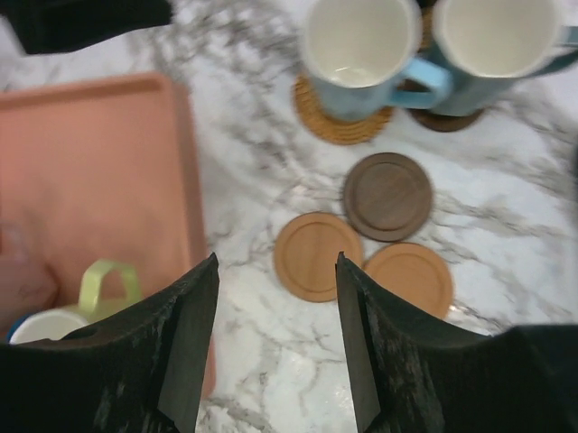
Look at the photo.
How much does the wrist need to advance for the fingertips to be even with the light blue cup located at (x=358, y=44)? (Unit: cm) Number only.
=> 20.4
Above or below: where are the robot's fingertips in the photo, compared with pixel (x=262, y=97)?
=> below
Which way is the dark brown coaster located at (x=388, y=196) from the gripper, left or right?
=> right
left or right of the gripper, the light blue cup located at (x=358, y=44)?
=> right
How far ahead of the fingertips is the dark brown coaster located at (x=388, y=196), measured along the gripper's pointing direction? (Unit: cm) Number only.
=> 16.2
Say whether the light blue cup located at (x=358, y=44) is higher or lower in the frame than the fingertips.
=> higher
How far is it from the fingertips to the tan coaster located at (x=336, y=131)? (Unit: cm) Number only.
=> 24.5
